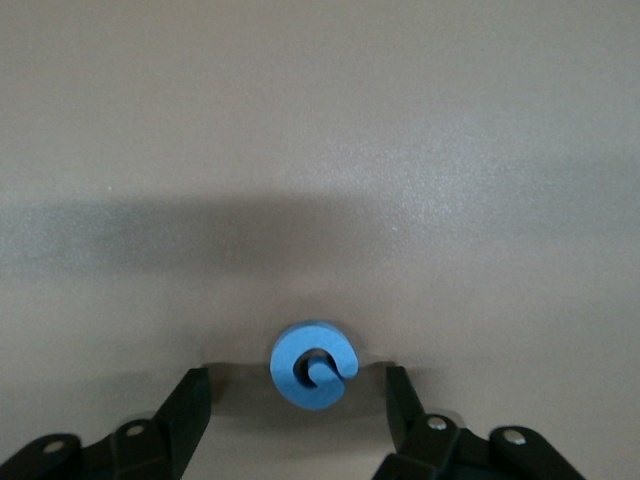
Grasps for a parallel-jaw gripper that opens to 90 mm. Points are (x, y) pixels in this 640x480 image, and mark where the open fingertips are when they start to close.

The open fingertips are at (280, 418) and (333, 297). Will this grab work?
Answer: Yes

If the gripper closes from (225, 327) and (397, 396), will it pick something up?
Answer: Yes

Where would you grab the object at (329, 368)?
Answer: [[244, 355], [383, 367]]

